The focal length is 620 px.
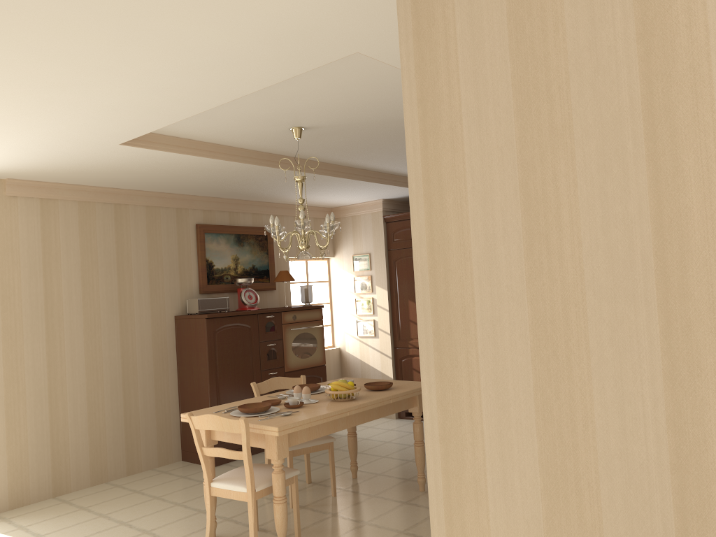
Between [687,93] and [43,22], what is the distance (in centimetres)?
209

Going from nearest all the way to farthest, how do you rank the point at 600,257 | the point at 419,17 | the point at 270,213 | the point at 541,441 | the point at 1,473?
the point at 600,257 → the point at 541,441 → the point at 419,17 → the point at 1,473 → the point at 270,213

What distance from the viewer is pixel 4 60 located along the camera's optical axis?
252 cm

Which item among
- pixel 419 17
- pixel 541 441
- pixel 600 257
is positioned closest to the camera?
pixel 600 257

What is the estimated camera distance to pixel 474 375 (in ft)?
5.73

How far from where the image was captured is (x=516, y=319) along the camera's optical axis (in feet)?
5.45

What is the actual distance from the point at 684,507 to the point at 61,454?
15.7 ft

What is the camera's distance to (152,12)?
219 cm

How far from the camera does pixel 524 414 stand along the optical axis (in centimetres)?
165

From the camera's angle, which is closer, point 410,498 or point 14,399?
point 410,498

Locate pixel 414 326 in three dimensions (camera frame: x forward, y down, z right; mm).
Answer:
(6875, 647, 624)

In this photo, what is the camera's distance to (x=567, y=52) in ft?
5.13

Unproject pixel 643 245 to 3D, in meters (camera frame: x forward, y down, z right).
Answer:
(1.45, -0.05, 0.67)

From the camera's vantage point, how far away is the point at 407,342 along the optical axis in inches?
273

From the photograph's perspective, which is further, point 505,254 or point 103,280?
point 103,280

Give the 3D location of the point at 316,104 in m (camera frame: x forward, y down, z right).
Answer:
(3.70, -0.98, -0.25)

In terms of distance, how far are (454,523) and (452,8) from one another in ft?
4.87

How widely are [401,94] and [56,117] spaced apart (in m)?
1.90

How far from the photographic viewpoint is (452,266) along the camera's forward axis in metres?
1.79

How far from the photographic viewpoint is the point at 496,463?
1705 mm

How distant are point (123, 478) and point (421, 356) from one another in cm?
435

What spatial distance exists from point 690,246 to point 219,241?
5.32m

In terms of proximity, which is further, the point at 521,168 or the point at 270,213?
the point at 270,213
